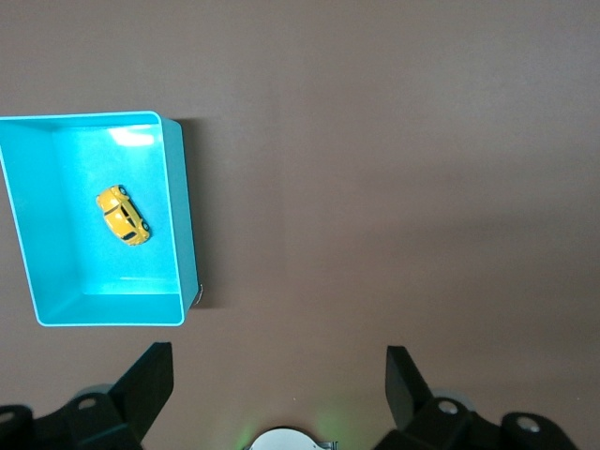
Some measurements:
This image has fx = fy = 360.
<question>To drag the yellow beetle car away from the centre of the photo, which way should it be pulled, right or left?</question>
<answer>Left.</answer>
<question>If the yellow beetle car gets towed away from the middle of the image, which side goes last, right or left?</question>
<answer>Right.</answer>
